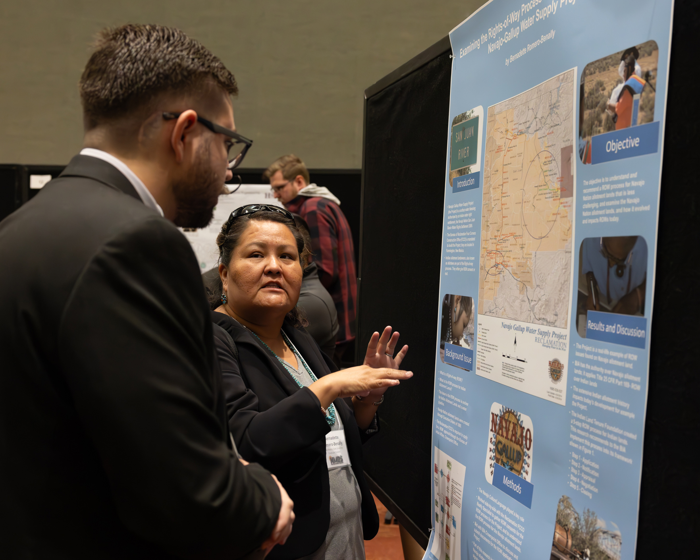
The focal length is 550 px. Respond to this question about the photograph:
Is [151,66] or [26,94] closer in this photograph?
[151,66]

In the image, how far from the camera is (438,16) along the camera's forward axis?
586 centimetres

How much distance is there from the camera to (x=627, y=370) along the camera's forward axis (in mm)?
1001

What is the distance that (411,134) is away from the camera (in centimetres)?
198

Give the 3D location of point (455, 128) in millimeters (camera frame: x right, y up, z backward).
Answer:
(311, 447, -1624)

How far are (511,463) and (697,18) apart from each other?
0.98m

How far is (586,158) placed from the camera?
1.09 meters

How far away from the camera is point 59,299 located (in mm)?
732

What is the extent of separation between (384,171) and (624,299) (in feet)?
4.49

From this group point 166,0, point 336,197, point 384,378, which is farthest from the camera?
point 166,0

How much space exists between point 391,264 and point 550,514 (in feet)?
3.78

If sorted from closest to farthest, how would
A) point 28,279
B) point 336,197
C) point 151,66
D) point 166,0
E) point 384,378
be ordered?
point 28,279, point 151,66, point 384,378, point 336,197, point 166,0

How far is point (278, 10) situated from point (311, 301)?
4.29 meters

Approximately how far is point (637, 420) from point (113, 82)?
107 cm

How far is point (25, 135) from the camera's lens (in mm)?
6055

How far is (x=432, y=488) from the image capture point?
173 cm

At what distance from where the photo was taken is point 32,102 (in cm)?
603

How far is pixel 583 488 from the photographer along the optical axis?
1104mm

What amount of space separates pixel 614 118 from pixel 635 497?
0.69 meters

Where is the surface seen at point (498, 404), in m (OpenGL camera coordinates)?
(0.37, -0.31, -1.38)

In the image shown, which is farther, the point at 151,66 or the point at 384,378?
the point at 384,378

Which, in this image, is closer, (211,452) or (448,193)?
(211,452)

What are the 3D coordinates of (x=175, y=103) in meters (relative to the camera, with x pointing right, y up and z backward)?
(-0.29, 0.29, -0.92)
